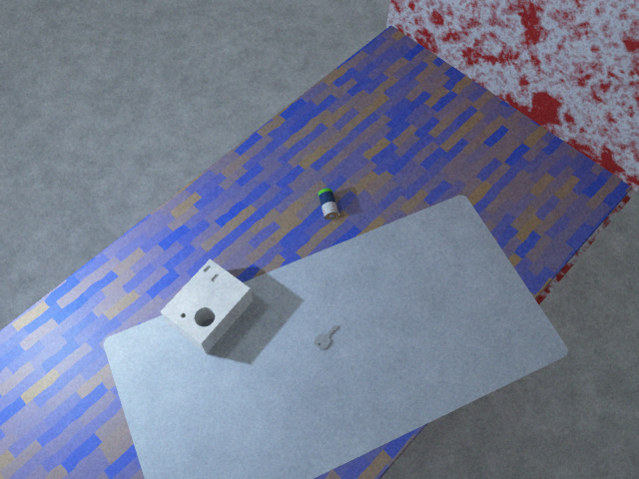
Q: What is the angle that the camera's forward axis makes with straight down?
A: ~28°
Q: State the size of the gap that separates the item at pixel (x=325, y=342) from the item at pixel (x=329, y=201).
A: ~19.5 centimetres
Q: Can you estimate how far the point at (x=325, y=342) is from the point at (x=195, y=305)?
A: ~21.2 centimetres
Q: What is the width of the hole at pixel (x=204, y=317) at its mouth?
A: ~3.2 centimetres
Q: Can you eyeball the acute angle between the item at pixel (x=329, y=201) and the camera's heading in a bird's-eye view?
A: ~14°
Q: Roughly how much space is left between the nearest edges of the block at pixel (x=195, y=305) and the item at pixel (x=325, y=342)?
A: ~12.1 centimetres
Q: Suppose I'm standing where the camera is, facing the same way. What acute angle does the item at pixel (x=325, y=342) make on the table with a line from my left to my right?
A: ~48°
